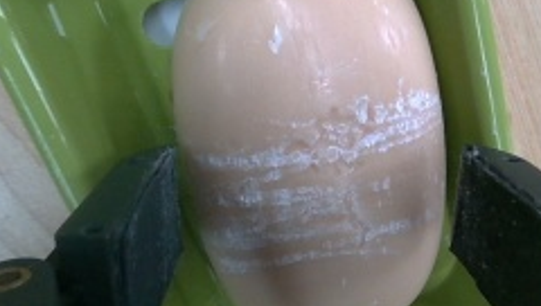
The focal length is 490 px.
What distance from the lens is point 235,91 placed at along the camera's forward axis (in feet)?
0.25

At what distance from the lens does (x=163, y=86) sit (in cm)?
11.5

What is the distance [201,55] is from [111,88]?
1.53 inches

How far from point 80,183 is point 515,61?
124mm

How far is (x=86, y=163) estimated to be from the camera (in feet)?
0.30

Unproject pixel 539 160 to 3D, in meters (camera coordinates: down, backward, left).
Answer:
(0.003, -0.153, -0.086)

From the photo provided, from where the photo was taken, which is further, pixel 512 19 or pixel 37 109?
pixel 512 19

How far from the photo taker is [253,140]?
76 mm

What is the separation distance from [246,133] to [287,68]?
1.2cm

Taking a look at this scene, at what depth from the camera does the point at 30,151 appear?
12.5cm

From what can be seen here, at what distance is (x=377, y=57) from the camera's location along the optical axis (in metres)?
0.08

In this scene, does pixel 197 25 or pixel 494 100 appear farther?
pixel 494 100

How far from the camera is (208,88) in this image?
0.08 meters

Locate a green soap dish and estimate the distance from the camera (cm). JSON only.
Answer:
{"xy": [19, 12], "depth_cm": 8.8}

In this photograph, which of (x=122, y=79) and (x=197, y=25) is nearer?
(x=197, y=25)

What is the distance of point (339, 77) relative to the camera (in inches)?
2.97

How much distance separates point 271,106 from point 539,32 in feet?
0.35

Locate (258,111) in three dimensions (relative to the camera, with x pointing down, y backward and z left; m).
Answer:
(-0.006, -0.075, 0.002)
